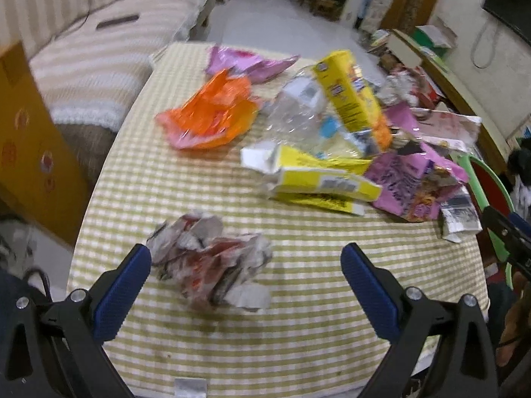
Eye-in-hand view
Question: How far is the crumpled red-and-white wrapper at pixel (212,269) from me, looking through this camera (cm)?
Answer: about 13.1 centimetres

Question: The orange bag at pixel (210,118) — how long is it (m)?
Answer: about 0.105 metres

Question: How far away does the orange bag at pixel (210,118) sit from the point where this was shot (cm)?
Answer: about 23.0 centimetres

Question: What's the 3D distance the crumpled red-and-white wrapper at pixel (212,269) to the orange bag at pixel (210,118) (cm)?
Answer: about 15.4 centimetres

